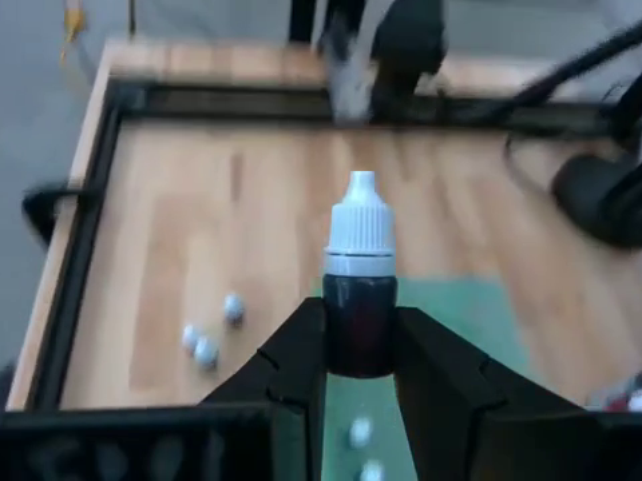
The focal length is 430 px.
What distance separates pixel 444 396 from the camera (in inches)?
2.87

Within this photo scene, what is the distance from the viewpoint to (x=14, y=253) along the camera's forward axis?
135.4 centimetres

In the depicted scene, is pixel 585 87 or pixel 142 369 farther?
pixel 585 87

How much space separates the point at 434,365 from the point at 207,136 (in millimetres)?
538

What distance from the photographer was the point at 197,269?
457mm

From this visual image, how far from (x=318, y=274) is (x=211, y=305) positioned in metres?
0.117

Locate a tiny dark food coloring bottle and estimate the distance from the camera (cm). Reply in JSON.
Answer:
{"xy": [363, 241], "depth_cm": 9.9}

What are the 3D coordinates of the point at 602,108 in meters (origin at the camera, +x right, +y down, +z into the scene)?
(0.442, -0.207, 0.672)

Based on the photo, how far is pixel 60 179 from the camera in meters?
1.530

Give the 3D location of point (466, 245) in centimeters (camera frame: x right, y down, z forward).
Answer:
(17.5, 0.6, 52.0)

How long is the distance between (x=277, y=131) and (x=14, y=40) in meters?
1.983

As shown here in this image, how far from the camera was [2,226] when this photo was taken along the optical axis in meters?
1.399

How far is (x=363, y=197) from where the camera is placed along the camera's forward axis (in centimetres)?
10.3

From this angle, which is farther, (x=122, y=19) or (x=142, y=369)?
(x=122, y=19)

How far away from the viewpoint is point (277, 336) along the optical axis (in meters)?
0.082

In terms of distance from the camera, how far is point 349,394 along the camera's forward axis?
404mm

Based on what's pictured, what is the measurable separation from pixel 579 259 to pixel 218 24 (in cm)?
208.4

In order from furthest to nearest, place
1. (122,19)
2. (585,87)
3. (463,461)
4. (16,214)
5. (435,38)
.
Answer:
1. (122,19)
2. (16,214)
3. (585,87)
4. (435,38)
5. (463,461)
